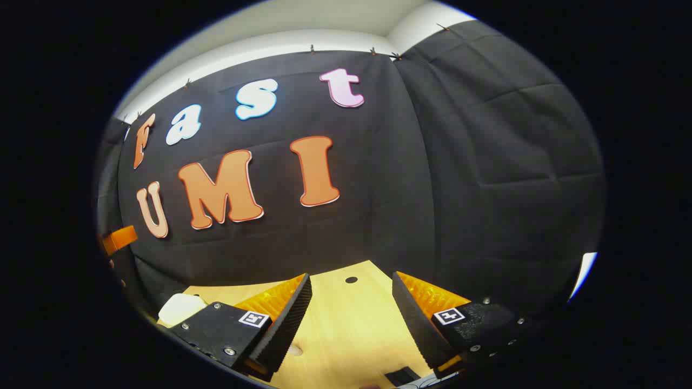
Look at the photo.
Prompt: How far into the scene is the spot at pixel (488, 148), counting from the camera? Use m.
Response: 0.412 m.

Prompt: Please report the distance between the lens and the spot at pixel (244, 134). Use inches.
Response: 21.5 in.

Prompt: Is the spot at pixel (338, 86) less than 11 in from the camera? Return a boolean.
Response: False

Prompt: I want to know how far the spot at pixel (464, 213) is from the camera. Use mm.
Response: 545 mm.

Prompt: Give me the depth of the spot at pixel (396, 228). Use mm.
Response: 765 mm.

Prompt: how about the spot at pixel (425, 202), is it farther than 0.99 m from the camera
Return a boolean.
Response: False

